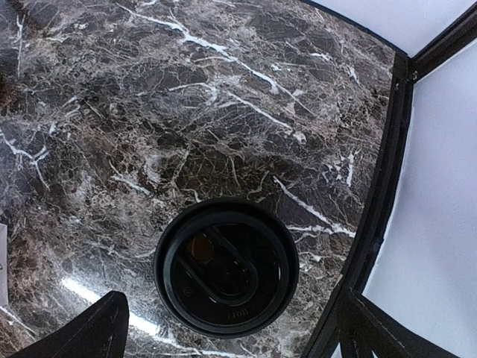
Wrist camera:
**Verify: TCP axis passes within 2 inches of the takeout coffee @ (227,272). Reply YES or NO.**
YES

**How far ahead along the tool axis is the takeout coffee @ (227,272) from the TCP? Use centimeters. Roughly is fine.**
4 centimeters

